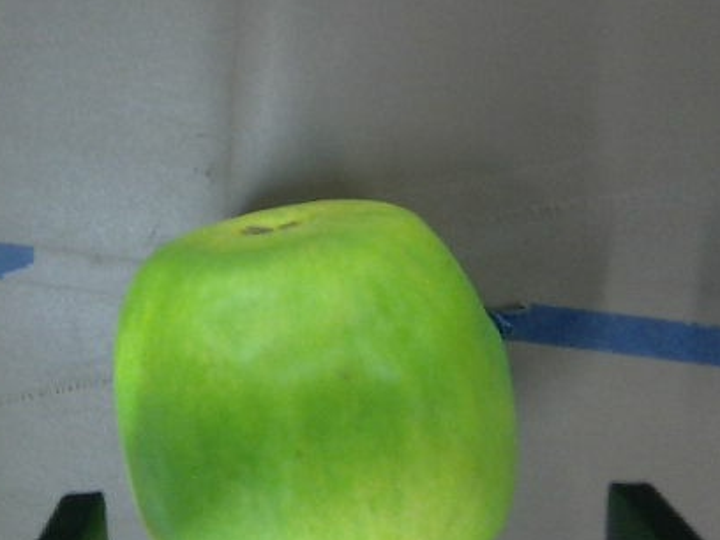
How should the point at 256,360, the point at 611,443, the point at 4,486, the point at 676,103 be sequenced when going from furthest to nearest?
the point at 4,486
the point at 611,443
the point at 676,103
the point at 256,360

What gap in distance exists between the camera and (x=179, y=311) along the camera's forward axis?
139 millimetres

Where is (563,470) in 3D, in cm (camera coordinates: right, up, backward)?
(5.0, -4.9, -21.2)

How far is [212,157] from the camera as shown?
0.638ft

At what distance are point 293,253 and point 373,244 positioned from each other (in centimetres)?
1.4

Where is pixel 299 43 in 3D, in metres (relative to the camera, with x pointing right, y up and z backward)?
(-0.014, 0.052, -0.184)

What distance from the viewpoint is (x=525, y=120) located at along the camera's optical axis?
0.186 metres

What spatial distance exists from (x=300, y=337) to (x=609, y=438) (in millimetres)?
106

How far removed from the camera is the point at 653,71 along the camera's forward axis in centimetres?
18.0

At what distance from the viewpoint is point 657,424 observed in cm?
20.6

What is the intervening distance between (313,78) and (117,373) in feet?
0.262

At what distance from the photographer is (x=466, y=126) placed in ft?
0.614

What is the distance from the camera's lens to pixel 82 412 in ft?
0.722

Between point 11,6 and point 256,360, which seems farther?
point 11,6

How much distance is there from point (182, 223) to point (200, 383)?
74 mm

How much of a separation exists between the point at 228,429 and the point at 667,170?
114 millimetres

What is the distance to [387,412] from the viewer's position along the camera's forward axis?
13.5cm

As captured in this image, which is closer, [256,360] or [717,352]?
[256,360]

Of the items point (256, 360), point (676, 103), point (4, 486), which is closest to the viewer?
point (256, 360)

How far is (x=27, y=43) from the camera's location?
0.189 m

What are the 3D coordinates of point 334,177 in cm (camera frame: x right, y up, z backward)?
(-0.6, 2.2, -19.3)

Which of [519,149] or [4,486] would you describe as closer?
[519,149]

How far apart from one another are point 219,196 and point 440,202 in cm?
5.3
